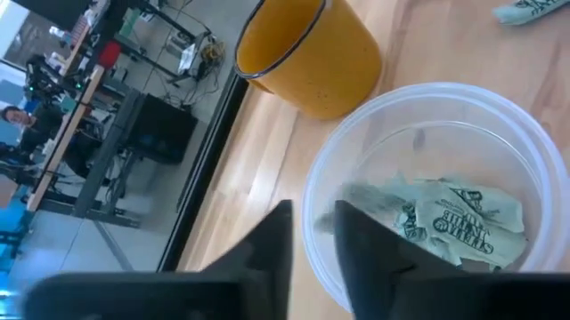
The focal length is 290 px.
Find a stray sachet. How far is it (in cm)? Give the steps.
Position in the image: (479, 241)
Endpoints: (452, 249), (476, 213)
Apparent size = sqrt((476 - 452)^2 + (249 - 213)^2) = 43 px
True size: about 2.5 cm
Distance = focal length * true size / apparent size = 290 * 2.5 / 43 = 16.9 cm
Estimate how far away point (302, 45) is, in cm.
20.4
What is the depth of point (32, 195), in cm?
219.2
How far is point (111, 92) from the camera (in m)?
2.653
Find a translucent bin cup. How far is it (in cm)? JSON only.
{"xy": [436, 130], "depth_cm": 14.1}
